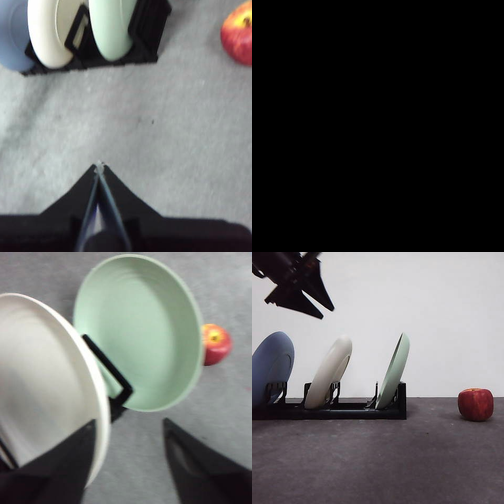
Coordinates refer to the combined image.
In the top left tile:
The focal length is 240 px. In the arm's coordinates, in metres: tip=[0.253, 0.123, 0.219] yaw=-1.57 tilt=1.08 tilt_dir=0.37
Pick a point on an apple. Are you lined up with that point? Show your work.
Apple: at (247, 29)
Going straight down, the gripper lands at: (201, 231)
Offset right in the picture: about 0.115 m
Offset up in the picture: about 0.192 m
Picture right, in the arm's axes = (cos(yaw), sin(yaw)) = (cos(-1.57), sin(-1.57)) = (0.001, -1.000)
Picture up, in the arm's axes = (-sin(yaw), cos(yaw)) = (1.000, 0.001)
Move = offset right * picture right + offset up * picture up = 0.115 * (0.001, -1.000) + 0.192 * (1.000, 0.001) = (0.192, -0.115) m
New position = tip + move = (0.253, 0.123) + (0.192, -0.115) = (0.445, 0.008) m
Length of the move = sqrt(0.192^2 + (-0.115)^2) = 0.224 m
Lined up (within 0.02 m)? 0.224 >= 0.02, so no
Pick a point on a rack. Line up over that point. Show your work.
Rack: at (87, 43)
Going straight down, the gripper lands at: (201, 231)
Offset right in the picture: about -0.147 m
Offset up in the picture: about 0.387 m
Picture right, in the arm's axes = (cos(yaw), sin(yaw)) = (cos(-1.57), sin(-1.57)) = (0.001, -1.000)
Picture up, in the arm's axes = (-sin(yaw), cos(yaw)) = (1.000, 0.001)
Move = offset right * picture right + offset up * picture up = -0.147 * (0.001, -1.000) + 0.387 * (1.000, 0.001) = (0.387, 0.147) m
New position = tip + move = (0.253, 0.123) + (0.387, 0.147) = (0.640, 0.270) m
Length of the move = sqrt(0.387^2 + 0.147^2) = 0.414 m
Lined up already (within 0.02 m)? 0.414 >= 0.02, so no
